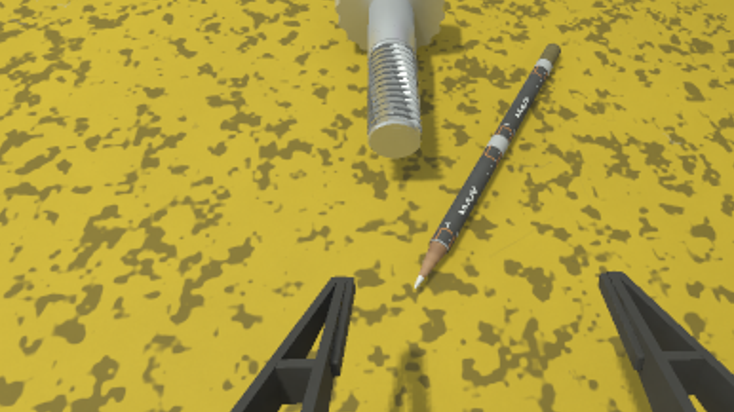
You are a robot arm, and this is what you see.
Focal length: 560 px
The pen @ (487, 164) is it farther from camera than point (449, 390)? (Y/N)

Y

The bolt @ (390, 6) is it farther from camera than point (660, 300)? (Y/N)

Y

Point (660, 42) is it farther from camera than point (423, 192)? (Y/N)

Y

